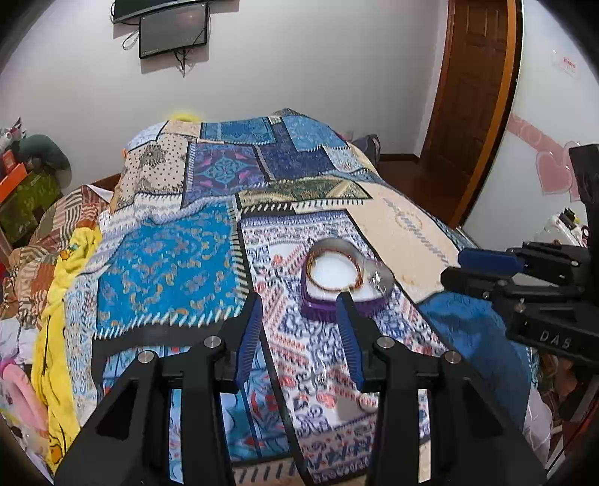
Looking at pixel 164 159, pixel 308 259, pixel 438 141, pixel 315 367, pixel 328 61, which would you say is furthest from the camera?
pixel 438 141

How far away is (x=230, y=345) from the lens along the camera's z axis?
76 mm

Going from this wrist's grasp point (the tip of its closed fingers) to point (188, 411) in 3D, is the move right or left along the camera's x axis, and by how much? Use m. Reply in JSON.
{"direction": "left", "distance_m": 0.030}

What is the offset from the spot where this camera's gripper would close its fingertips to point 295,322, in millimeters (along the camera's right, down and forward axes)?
(-4, 45, 85)

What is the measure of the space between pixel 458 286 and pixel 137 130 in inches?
63.80

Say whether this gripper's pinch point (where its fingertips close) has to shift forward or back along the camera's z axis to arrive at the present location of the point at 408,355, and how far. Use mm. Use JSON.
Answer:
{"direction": "back", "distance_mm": 63}

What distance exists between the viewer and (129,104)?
2.982ft

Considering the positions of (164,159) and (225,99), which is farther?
(225,99)

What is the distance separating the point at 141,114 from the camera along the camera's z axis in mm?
993

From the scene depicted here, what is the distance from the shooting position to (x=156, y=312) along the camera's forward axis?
0.661 feet

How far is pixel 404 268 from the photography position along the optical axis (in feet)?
0.936

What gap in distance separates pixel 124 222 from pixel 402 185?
71.75 inches

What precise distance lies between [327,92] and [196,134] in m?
1.135

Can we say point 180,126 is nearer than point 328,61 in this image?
Yes

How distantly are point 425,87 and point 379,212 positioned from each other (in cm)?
203.3

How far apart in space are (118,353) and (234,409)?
13.4 cm

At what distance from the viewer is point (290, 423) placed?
5.74 inches

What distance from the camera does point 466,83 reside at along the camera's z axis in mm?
1150

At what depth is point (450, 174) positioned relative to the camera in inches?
64.06

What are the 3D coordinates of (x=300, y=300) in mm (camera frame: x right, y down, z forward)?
(1, 57, 215)

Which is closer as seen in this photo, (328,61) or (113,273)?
(113,273)

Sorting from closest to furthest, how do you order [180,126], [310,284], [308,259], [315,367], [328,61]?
[315,367] → [310,284] → [308,259] → [180,126] → [328,61]

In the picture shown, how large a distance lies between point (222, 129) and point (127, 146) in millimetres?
346

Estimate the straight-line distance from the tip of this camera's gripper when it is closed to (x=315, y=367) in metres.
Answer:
0.093

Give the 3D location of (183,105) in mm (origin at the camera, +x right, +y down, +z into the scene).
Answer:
(-709, -823, 1090)

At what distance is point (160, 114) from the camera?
3.461ft

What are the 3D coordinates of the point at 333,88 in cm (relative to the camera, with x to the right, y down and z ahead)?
(23.4, -107.9, 135.8)
